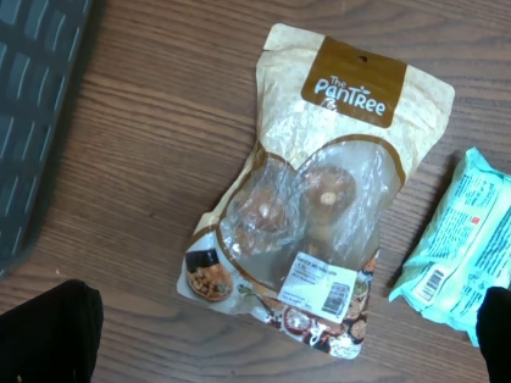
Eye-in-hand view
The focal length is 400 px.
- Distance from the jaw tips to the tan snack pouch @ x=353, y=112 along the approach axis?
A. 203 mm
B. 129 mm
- A
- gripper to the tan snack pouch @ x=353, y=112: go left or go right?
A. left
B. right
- B
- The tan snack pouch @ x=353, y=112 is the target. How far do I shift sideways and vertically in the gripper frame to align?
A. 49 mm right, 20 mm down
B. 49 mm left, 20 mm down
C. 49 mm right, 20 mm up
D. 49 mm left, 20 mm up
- A
